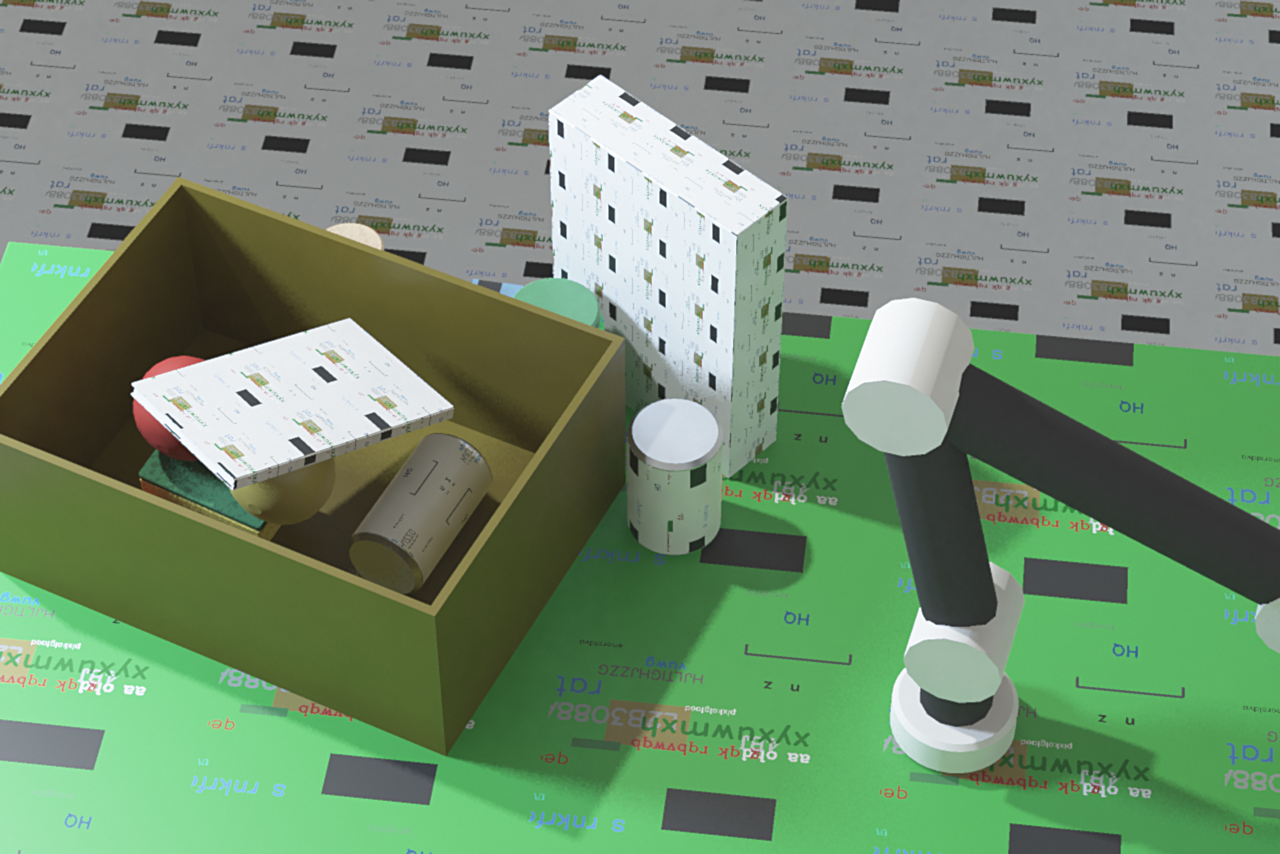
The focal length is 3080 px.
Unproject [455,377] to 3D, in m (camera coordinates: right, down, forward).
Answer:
(-0.148, -0.040, 2.469)

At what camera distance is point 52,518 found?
91.27 inches

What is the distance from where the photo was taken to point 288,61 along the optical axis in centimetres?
414.7

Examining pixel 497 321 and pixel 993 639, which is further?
pixel 497 321

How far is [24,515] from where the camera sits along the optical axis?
2.335m

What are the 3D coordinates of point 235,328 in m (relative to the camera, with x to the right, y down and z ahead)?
(-0.337, -0.082, 2.562)

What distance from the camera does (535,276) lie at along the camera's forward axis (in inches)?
152.68

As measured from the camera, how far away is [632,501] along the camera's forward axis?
2.401 m

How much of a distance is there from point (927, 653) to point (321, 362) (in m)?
0.529

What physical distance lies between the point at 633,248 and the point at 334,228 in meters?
0.282

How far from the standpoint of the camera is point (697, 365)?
7.915ft

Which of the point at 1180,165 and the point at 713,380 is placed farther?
the point at 1180,165

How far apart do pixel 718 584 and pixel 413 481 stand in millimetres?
251

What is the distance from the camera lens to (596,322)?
2.419 m

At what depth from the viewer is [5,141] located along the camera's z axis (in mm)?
4043

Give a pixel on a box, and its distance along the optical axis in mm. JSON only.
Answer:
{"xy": [673, 259], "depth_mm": 2351}

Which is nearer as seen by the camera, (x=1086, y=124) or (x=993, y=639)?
(x=993, y=639)

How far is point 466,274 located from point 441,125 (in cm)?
27.9
